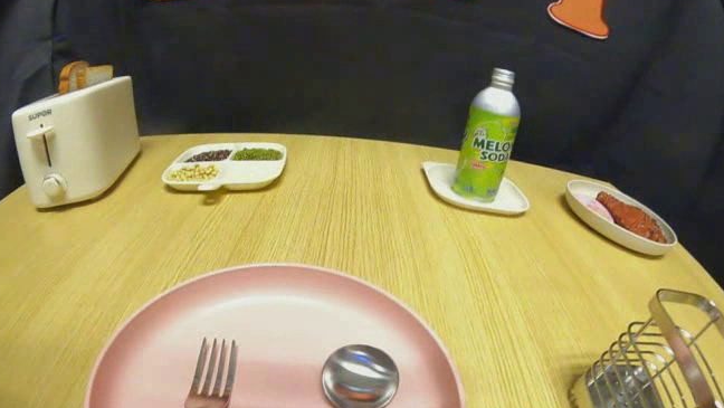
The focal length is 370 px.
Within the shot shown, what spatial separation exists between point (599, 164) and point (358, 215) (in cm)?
66.1

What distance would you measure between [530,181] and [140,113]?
2.732 feet

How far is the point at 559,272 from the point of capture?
0.333m

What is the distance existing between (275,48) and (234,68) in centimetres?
9.7

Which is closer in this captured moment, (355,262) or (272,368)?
(272,368)

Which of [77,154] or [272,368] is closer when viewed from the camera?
[272,368]

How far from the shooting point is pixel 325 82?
68.0 centimetres

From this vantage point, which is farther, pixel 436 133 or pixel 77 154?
pixel 436 133

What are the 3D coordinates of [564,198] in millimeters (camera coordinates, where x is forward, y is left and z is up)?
(537, -328, 27)

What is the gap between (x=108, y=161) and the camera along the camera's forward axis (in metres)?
0.392

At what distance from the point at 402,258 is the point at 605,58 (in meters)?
0.714

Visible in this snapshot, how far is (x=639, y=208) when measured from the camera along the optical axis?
46.2 centimetres

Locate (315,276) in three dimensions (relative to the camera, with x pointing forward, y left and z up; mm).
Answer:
(248, 32, -57)

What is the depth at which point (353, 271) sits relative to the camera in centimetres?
30.0

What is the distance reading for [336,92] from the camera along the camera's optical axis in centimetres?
69.0

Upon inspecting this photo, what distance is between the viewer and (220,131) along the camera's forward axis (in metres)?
0.741

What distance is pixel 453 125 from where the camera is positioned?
70.6 centimetres

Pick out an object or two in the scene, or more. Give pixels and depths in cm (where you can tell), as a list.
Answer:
- cream toaster (75, 142): 32.8 cm
- fork (201, 404): 15.3 cm
- pink plate (284, 312): 23.3 cm
- wire cutlery holder (664, 385)
- oval dish (619, 217): 45.3 cm
- green soda bottle (488, 139): 41.3 cm
